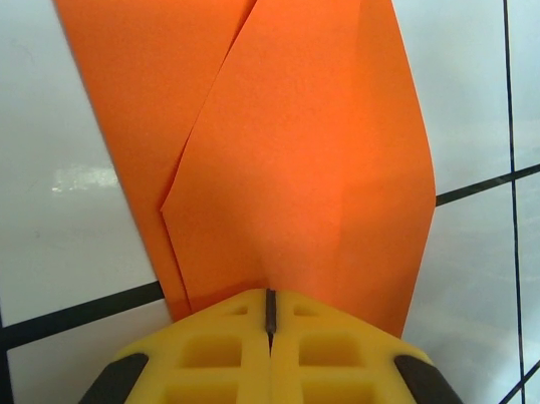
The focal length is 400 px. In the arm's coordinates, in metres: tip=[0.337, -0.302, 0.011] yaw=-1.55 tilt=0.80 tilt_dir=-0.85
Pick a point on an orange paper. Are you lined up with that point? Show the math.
Orange paper: pixel (287, 123)
Where the gripper would land if lowered vertically: (262, 306)
Offset right in the image ≈ 0.007 m
Offset up in the image ≈ 0.045 m
Image right, in the arm's axes = (cos(yaw), sin(yaw)) = (cos(-1.55), sin(-1.55)) = (0.021, -1.000)
Image up, in the arm's axes = (-sin(yaw), cos(yaw)) = (1.000, 0.021)
Move = offset right * image right + offset up * image up = 0.007 * (0.021, -1.000) + 0.045 * (1.000, 0.021) = (0.045, -0.006) m
Target = tip + move = (0.337, -0.302) + (0.045, -0.006) = (0.382, -0.308) m
Length of the move = sqrt(0.045^2 + (-0.006)^2) = 0.045 m
Lined up (within 0.02 m)? 0.045 >= 0.02, so no
